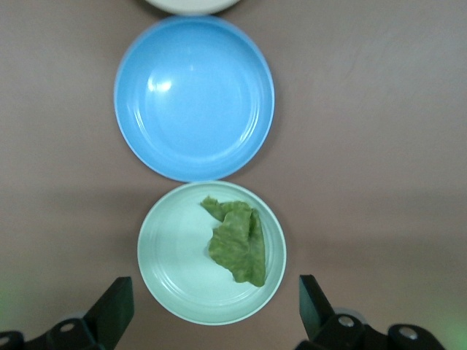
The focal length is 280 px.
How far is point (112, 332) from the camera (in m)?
0.124
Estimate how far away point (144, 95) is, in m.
0.368
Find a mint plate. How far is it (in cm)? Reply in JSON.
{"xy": [174, 270], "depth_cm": 41.0}
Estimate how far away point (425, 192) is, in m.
0.375
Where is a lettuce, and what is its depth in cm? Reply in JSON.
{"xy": [237, 241], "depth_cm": 38.7}
